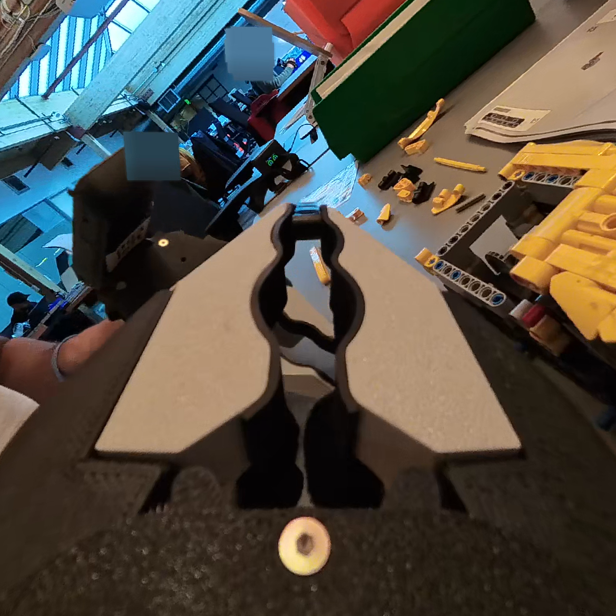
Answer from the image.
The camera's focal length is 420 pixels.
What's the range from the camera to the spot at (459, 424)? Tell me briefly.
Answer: In this image, the depth of the spot at (459, 424) is roughly 0.070 m.
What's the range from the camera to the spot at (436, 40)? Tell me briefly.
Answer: In this image, the depth of the spot at (436, 40) is roughly 0.462 m.
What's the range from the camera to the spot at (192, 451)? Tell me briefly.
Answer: In this image, the depth of the spot at (192, 451) is roughly 0.068 m.
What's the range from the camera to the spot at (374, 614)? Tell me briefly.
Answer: In this image, the depth of the spot at (374, 614) is roughly 0.049 m.
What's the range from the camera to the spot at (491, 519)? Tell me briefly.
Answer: In this image, the depth of the spot at (491, 519) is roughly 0.059 m.
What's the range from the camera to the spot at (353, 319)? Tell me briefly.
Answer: In this image, the depth of the spot at (353, 319) is roughly 0.100 m.
